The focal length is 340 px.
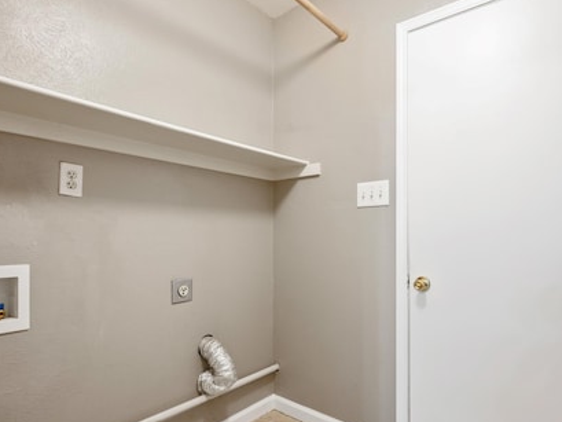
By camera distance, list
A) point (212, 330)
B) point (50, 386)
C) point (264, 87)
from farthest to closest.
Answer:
point (264, 87)
point (212, 330)
point (50, 386)

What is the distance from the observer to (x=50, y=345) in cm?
121

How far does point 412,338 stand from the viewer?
154 cm

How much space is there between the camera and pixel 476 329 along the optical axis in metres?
1.38

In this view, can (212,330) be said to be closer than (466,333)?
No

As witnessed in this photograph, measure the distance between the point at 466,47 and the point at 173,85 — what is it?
4.35ft

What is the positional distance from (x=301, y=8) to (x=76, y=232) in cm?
179

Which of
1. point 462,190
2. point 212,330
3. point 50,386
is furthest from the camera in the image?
point 212,330

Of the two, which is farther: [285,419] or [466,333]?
[285,419]

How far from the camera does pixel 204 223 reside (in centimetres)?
177

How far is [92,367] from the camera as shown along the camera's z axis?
1.31 m

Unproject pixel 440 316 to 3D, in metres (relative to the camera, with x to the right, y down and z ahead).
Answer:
(0.71, 0.48, 1.47)

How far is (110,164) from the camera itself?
1433 mm

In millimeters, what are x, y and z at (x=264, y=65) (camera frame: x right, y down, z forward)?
(-104, -894, 2187)

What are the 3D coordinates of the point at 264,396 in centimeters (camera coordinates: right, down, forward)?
(-10, 116, 199)

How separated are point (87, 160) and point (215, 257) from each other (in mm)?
759

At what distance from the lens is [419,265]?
1.55m

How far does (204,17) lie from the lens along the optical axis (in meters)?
1.87

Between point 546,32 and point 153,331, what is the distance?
2013 millimetres

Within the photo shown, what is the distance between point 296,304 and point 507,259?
1.11 m

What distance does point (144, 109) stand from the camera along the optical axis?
5.17 feet

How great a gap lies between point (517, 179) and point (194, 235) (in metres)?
1.45

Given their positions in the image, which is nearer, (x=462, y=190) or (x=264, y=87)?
(x=462, y=190)
